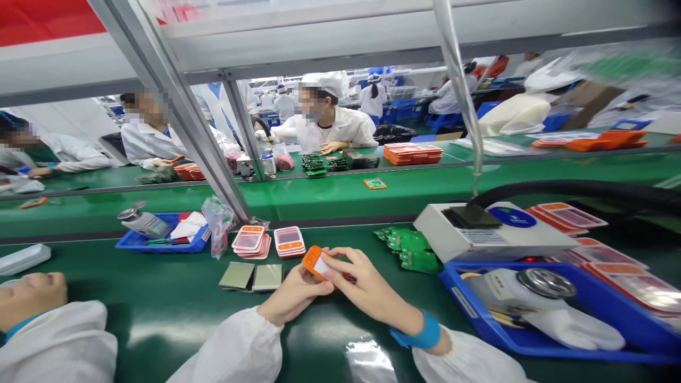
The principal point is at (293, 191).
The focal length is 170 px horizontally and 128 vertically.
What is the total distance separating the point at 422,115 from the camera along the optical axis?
4.06 m

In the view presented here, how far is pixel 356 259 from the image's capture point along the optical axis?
0.919 ft

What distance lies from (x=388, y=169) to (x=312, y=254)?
0.70 m

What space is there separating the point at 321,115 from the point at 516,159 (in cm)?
87.3

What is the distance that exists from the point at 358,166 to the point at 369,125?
374 millimetres

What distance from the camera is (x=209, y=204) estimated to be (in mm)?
372

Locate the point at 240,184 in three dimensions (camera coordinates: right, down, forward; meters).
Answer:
(-0.260, -0.046, 0.836)

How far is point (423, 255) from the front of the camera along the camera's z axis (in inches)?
14.42

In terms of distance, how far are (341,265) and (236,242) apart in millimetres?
244

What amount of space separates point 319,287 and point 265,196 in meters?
0.65

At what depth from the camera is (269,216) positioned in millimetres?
964

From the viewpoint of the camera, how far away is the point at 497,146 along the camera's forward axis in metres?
0.85

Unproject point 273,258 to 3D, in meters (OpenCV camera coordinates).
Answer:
(-0.049, 0.216, 0.414)

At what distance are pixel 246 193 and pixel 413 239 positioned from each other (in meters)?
0.71

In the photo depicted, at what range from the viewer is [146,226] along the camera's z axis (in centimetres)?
44.3

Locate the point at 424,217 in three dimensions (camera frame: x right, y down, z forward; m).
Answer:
(0.307, 0.080, 0.398)

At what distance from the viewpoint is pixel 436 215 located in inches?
13.99

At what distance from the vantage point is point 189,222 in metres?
0.46
